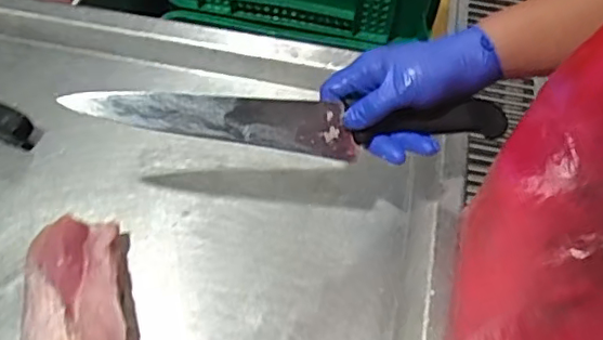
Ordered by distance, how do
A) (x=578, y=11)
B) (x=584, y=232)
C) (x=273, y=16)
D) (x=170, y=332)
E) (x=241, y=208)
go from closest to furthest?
(x=584, y=232)
(x=578, y=11)
(x=170, y=332)
(x=241, y=208)
(x=273, y=16)

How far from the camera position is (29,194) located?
63.4 centimetres

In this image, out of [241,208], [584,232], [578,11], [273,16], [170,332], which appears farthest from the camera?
[273,16]

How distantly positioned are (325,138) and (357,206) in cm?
13.1

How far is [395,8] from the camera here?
109.5 cm

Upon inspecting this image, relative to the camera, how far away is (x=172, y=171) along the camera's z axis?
65.3cm

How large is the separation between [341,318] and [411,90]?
0.219m

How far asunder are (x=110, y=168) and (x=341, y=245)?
0.808 ft

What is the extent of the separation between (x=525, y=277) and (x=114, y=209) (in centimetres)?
41.8

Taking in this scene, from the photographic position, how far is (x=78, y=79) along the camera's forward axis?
69.5 centimetres

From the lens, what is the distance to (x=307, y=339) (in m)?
0.578

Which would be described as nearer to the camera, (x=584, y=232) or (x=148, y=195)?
(x=584, y=232)

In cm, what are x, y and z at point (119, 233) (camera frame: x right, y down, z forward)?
(-17.3, 5.9, 60.9)

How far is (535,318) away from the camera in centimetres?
32.8

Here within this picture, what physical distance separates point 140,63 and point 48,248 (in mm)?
237

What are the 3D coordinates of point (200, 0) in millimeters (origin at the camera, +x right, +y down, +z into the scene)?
(-195, -328, 1209)

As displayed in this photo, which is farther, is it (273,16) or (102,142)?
(273,16)

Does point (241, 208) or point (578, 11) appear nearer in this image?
point (578, 11)

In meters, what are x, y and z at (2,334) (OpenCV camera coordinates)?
(-0.265, 0.144, 0.573)

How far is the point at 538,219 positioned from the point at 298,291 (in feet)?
0.976

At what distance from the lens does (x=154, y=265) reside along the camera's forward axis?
1.984ft

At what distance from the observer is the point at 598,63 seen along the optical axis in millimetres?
311

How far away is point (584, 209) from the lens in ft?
0.973
